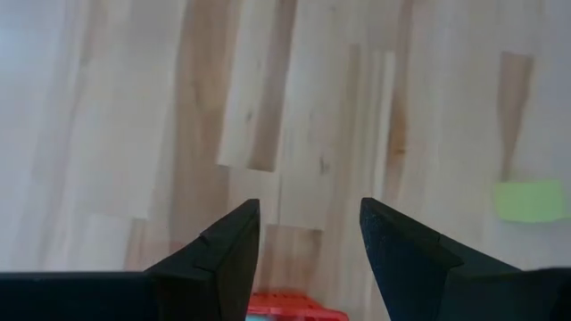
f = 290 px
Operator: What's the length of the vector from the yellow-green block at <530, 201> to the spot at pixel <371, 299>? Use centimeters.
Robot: 13.8cm
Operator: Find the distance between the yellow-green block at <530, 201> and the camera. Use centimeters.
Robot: 20.9cm
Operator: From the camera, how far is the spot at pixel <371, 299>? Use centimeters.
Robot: 22.5cm
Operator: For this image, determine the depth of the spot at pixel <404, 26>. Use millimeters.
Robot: 245mm
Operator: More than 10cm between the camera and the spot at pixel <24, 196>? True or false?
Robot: true
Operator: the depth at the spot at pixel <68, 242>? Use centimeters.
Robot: 20.7cm
